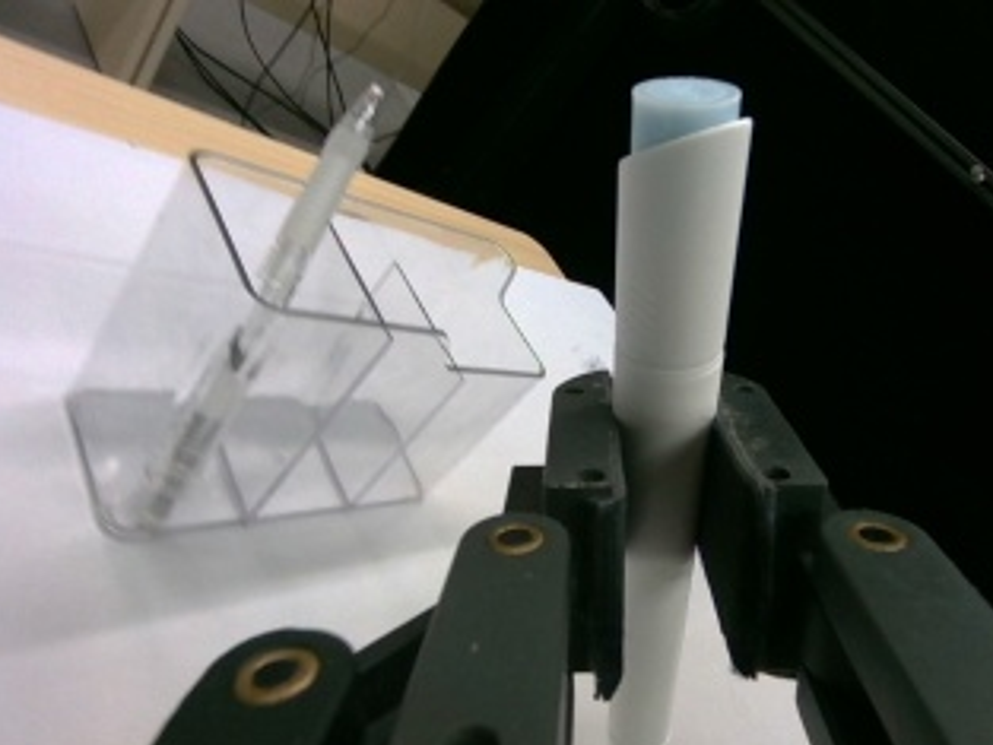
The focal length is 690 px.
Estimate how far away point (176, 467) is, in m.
0.19
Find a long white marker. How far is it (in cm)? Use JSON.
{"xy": [683, 166], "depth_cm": 7.4}
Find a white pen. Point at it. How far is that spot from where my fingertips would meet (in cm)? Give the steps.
Where the fingertips would meet: pixel (658, 420), depth ≈ 11.2 cm
White pen: pixel (217, 397), depth ≈ 17.8 cm
Ahead = object depth − fingertip depth = 17.8 − 11.2 = 6.6 cm
Right of the fingertips ≈ -10.9 cm
Down from the fingertips ≈ -0.2 cm
Distance = √(ahead² + right² + down²) = √(6.6² + (-10.9)² + (-0.2)²) = 12.7 cm
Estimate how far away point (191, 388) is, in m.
0.18
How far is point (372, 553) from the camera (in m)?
0.27
